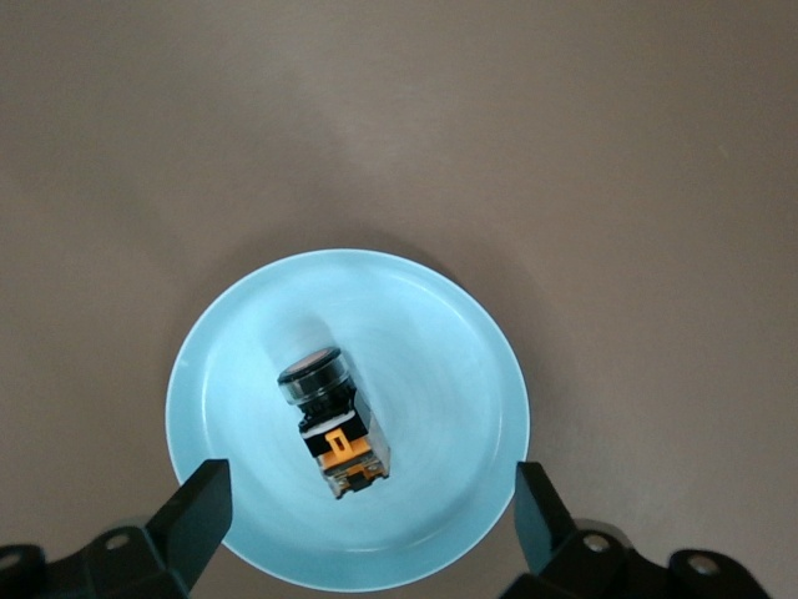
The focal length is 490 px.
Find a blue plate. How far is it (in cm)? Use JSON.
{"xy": [437, 371], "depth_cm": 25.8}
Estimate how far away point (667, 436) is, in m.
0.272
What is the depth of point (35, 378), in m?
0.262
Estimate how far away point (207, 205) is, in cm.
25.0
